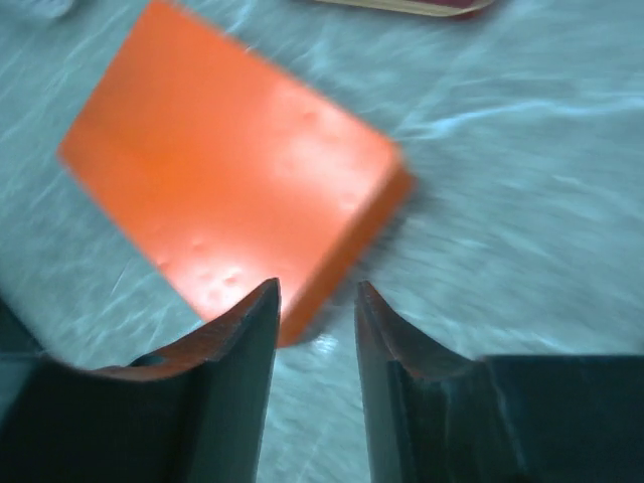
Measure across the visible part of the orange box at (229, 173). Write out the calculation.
Actual span ~ 19.6 cm
Endpoints: (164, 275), (291, 77)
Span in pixels = sqrt((291 - 164)**2 + (275 - 77)**2) = 235 px
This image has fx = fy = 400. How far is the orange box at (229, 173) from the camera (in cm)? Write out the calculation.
Distance from the camera = focal length * actual span / span in pixels = 400 * 19.6 / 235 = 33.4 cm
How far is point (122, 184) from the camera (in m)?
0.371
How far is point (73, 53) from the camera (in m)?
0.533
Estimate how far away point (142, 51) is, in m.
0.386
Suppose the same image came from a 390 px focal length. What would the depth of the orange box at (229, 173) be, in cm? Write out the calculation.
Distance from the camera = focal length * actual span / span in pixels = 390 * 19.6 / 235 = 32.5 cm
